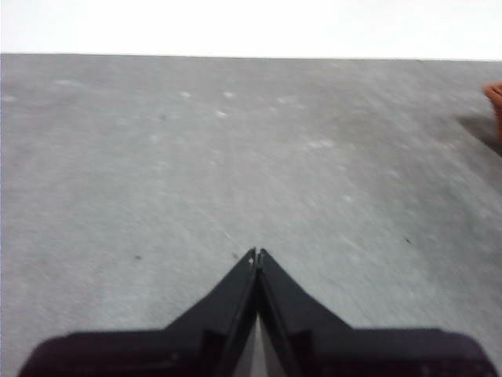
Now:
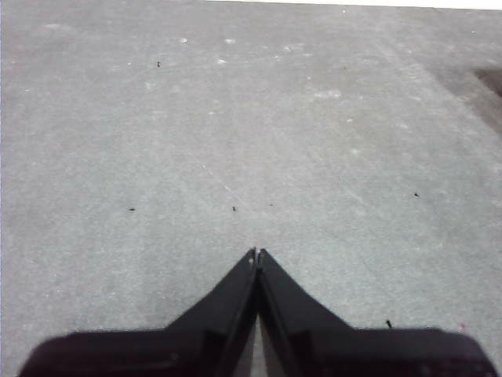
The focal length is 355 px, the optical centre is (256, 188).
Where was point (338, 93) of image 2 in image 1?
[331, 143]
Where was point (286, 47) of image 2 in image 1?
[282, 100]
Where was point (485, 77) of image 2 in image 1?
[469, 125]
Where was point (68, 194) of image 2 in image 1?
[78, 244]
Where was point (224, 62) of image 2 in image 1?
[224, 114]
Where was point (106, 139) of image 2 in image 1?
[114, 190]
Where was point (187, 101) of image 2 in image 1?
[190, 152]
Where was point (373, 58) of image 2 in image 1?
[363, 109]
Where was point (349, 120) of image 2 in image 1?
[342, 168]
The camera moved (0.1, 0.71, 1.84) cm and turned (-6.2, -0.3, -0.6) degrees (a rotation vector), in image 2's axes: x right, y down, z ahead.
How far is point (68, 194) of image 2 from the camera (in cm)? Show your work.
Match in image 1: (78, 244)
Lens distortion: small
Corrected for the turn = (78, 244) rotated by (6.2, 0.3, 0.6) degrees = (82, 203)
Disparity in x = 82 - 68 = 14 px
Pixels from centre = 82 - 256 = -174 px
Depth = (focal length × move right - pixels from centre × move ahead) / disparity = (355 × 0.1 - (-174) × 1.84) / 14 = (35.5 - (-320.16)) / 14 = 355.66 / 14 = 25.4 cm
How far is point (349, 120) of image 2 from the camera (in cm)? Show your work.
Match in image 1: (342, 168)
Lens distortion: small
Corrected for the turn = (342, 168) rotated by (6.2, 0.3, 0.6) degrees = (345, 130)
Disparity in y = 130 - 120 = 10 px
Pixels from centre = 130 - 188 = -58 px
Depth = (focal length × move down - pixels from centre × move ahead) / disparity = (355 × 0.71 - (-58) × 1.84) / 10 = (252.05 - (-106.72)) / 10 = 358.77 / 10 = 35.9 cm
